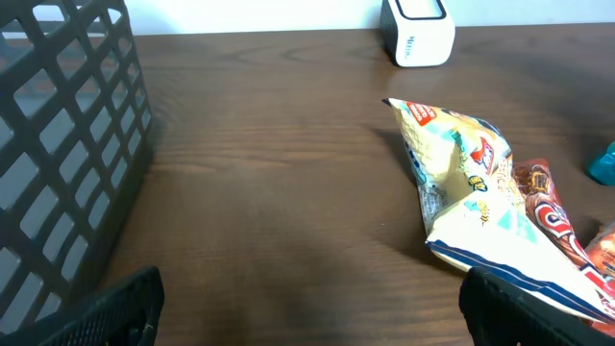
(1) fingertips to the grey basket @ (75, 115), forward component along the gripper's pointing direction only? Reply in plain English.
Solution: 10.2 centimeters forward.
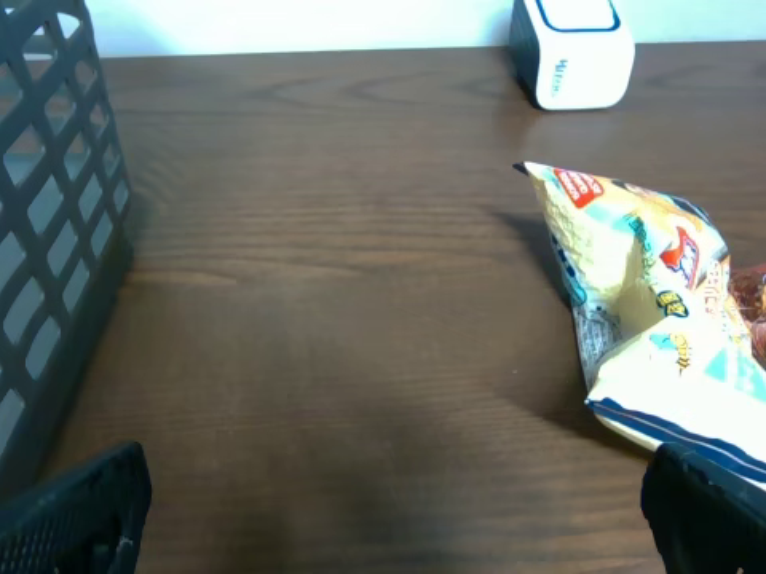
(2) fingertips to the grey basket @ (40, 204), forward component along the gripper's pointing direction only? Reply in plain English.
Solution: 13.4 centimeters forward.
